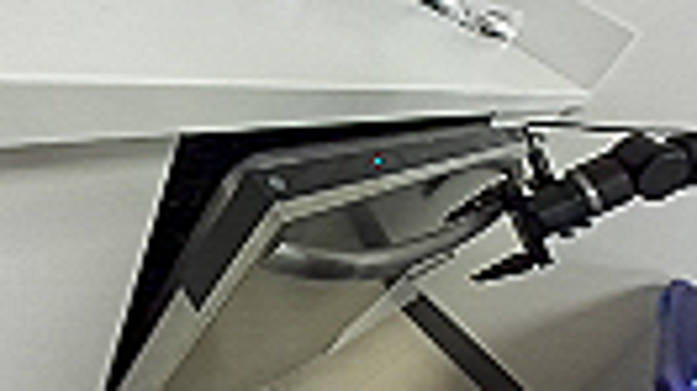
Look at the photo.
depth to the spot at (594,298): 1228 mm
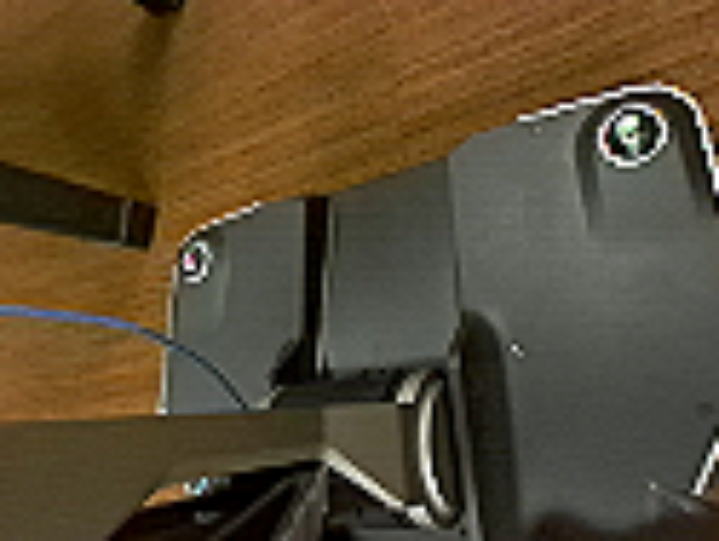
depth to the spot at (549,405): 430 mm
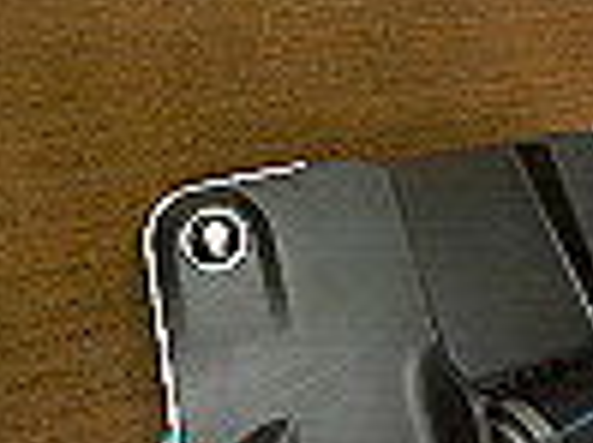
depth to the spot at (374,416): 446 mm
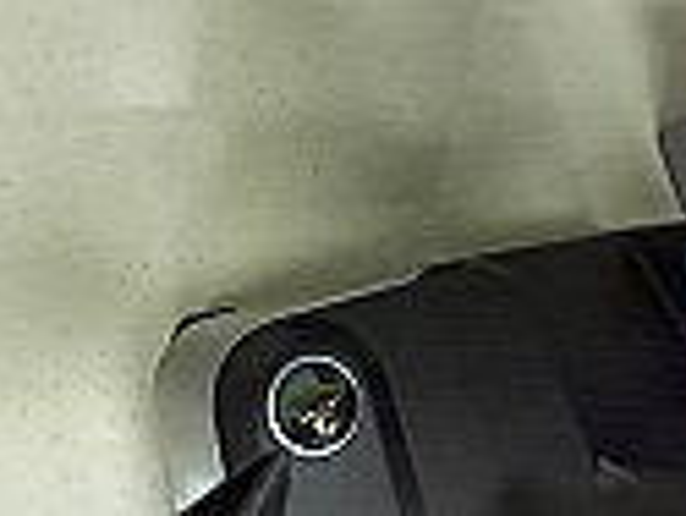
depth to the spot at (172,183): 574 mm
